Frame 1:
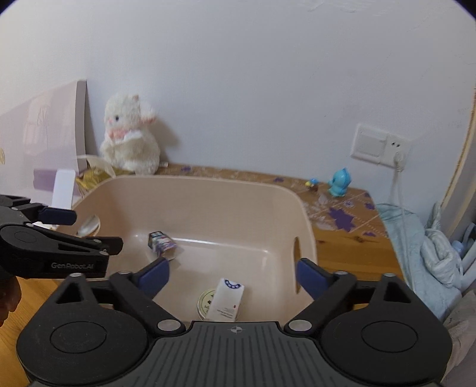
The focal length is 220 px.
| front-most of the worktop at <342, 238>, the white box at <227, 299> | The white box |
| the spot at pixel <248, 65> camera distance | 16.8 inches |
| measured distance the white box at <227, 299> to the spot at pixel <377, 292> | 7.8 inches |
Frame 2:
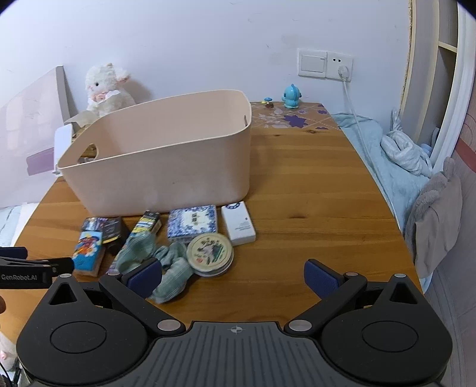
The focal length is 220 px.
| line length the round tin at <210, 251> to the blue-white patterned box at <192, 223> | 1.8 inches |
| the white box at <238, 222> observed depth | 11.0 inches |
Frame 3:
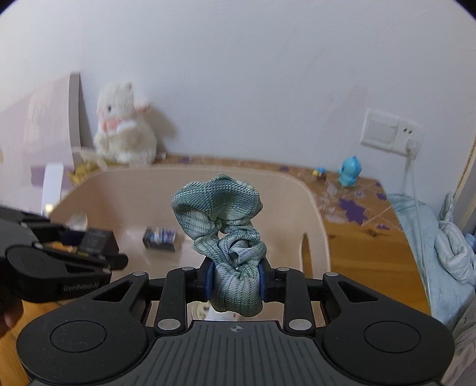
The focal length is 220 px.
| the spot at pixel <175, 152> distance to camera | 22.5 inches |
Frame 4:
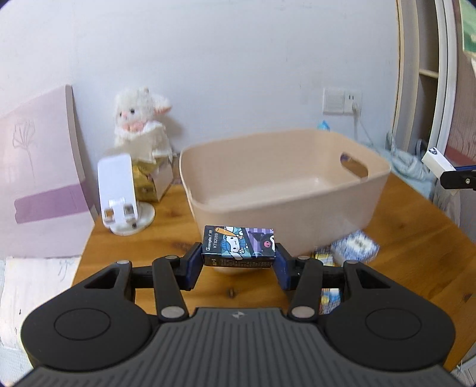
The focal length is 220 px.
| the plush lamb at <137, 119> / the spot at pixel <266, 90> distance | 14.8 inches |
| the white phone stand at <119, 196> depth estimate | 12.9 inches |
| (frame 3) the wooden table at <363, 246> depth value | 12.5 inches |
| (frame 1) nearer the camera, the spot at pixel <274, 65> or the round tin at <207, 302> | The round tin at <207, 302> |
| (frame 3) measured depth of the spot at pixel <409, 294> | 9.3 inches |
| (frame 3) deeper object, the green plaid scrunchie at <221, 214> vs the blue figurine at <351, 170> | The blue figurine |
